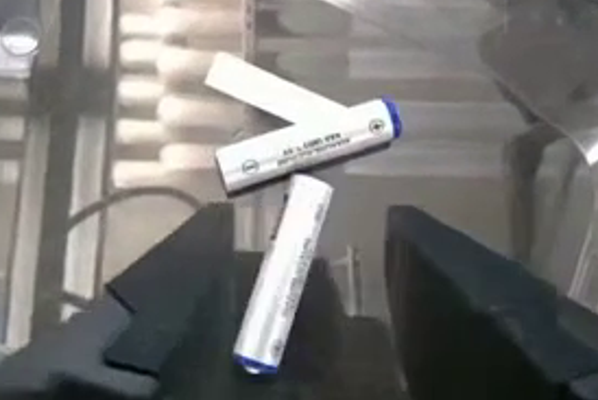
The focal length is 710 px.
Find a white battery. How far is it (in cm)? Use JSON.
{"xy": [282, 274], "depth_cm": 16.2}
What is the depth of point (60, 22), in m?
0.179
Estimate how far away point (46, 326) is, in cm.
16.0
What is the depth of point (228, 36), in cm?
18.0
